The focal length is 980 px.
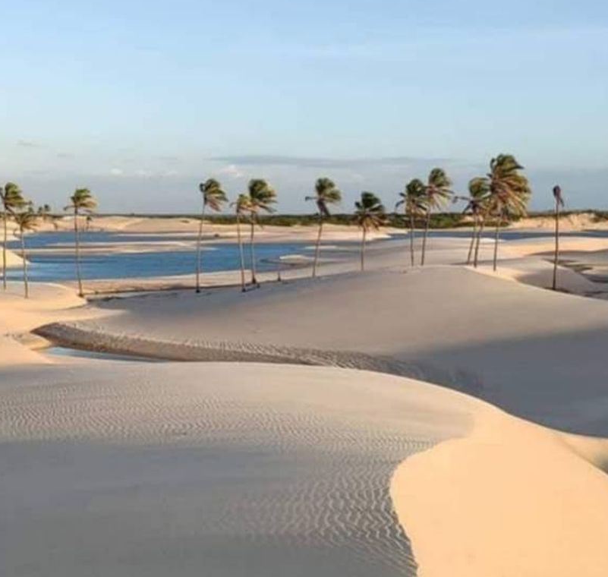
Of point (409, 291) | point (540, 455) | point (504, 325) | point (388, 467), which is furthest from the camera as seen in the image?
point (409, 291)

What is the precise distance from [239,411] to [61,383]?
696 cm

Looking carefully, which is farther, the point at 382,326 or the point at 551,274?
the point at 551,274

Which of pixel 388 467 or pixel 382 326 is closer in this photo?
pixel 388 467

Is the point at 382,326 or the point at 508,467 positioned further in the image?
the point at 382,326

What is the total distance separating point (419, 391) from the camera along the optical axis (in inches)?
976

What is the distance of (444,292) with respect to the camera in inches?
1904

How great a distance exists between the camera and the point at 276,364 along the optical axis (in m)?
30.7

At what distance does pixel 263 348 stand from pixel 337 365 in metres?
4.72

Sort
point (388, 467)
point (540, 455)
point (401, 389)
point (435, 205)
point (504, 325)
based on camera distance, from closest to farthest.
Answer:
point (388, 467) < point (540, 455) < point (401, 389) < point (504, 325) < point (435, 205)

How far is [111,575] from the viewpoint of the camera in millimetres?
9436

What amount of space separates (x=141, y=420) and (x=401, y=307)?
1114 inches

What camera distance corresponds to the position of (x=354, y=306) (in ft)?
155

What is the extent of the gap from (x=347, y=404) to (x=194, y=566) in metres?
11.9

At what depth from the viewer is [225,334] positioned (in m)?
44.6

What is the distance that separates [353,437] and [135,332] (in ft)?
103

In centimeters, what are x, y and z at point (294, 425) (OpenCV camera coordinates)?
(-16, 245, 1762)

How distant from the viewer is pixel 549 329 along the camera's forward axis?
128 feet

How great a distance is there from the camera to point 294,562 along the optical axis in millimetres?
9290

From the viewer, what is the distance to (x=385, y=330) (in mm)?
42374

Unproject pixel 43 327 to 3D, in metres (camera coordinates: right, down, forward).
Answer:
(-13.07, 1.96, 49.23)

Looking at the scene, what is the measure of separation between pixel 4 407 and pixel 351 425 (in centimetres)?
798

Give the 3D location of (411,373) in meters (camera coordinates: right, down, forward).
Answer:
(3.86, 3.05, 35.37)
